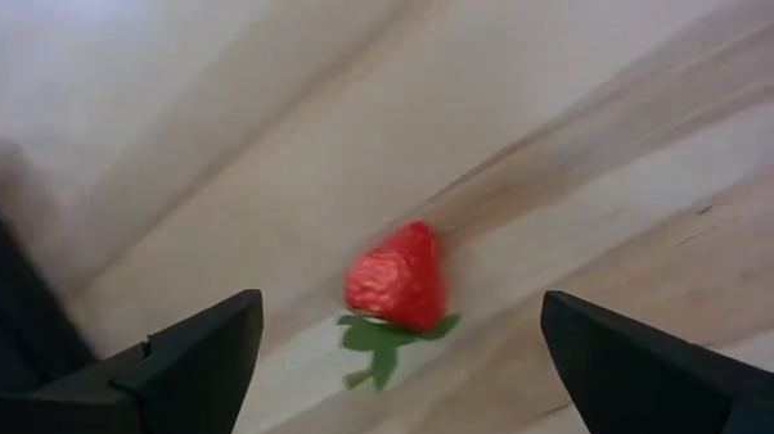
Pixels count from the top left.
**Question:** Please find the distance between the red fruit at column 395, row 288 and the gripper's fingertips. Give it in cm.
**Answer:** Close to 1.9 cm.

